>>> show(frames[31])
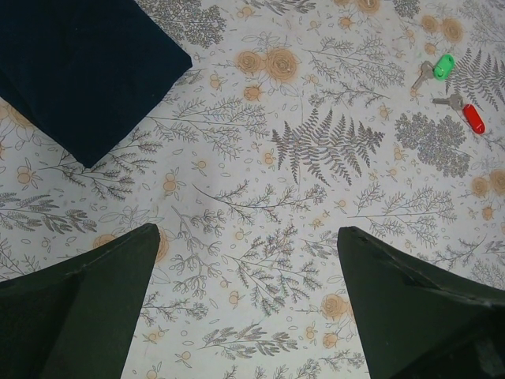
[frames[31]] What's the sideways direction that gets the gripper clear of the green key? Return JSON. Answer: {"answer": "left"}
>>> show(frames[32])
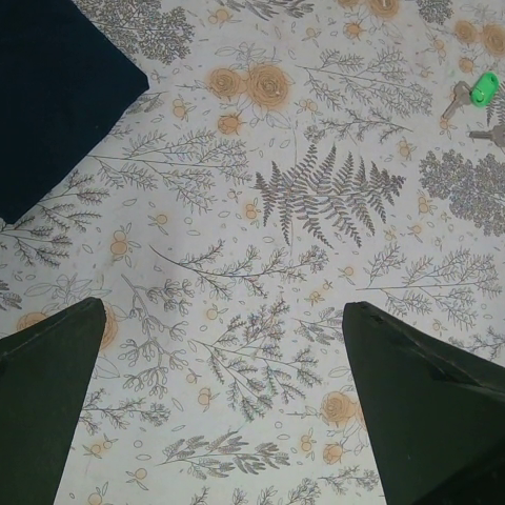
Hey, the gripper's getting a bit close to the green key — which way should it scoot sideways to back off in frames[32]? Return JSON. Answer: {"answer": "left"}
